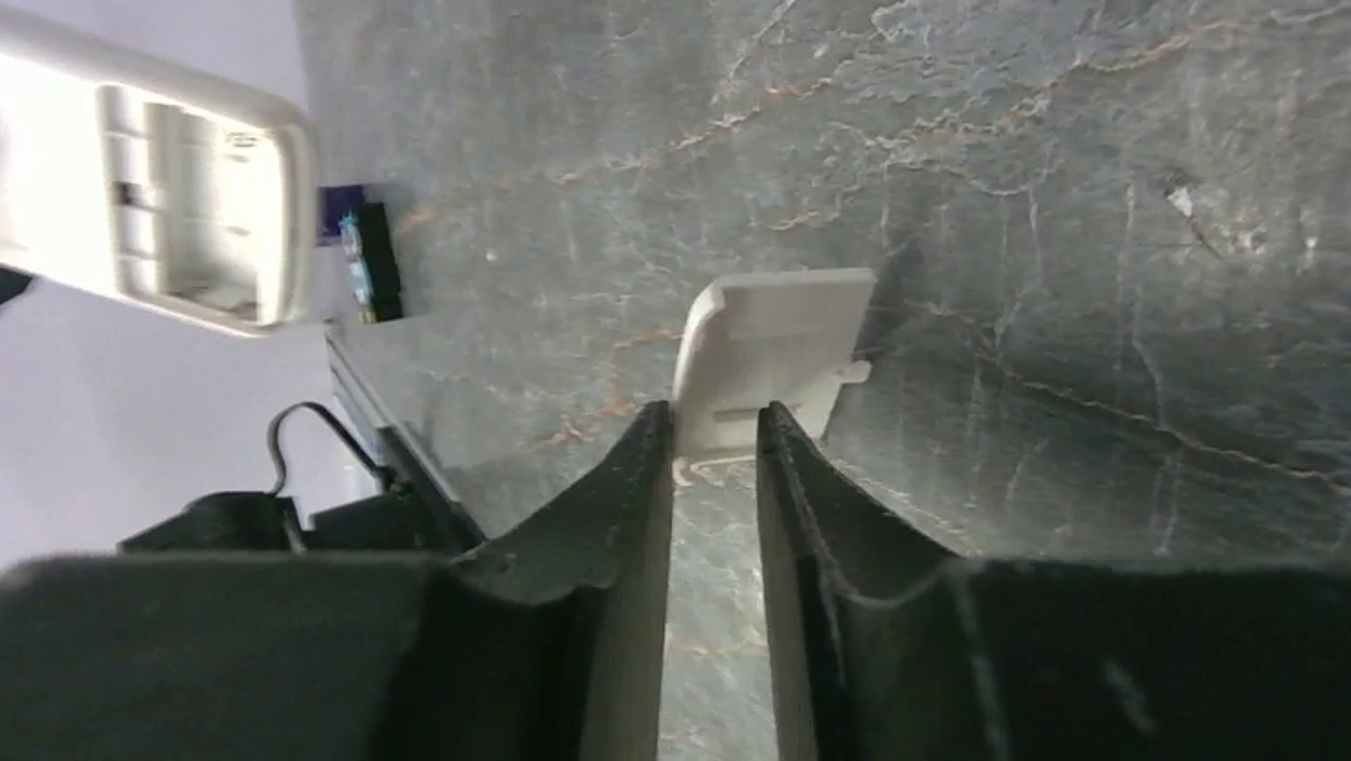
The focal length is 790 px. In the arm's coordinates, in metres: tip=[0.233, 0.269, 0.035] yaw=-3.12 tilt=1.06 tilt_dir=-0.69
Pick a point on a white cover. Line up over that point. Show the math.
White cover: at (776, 336)
Where the gripper would land: (715, 416)
Offset right in the picture: about 0.011 m
Offset up in the picture: about 0.019 m
Picture right, in the arm's axes = (cos(yaw), sin(yaw)) = (cos(-3.12), sin(-3.12)) = (-1.000, -0.022)
Picture up, in the arm's axes = (-sin(yaw), cos(yaw)) = (0.022, -1.000)
Move = offset right * picture right + offset up * picture up = 0.011 * (-1.000, -0.022) + 0.019 * (0.022, -1.000) = (-0.011, -0.019) m
Goal = tip + move = (0.233, 0.269) + (-0.011, -0.019) = (0.222, 0.250) m
Distance to move = sqrt((-0.011)^2 + (-0.019)^2) = 0.022 m
Lined up before the move (within 0.02 m)? 0.022 >= 0.02, so no
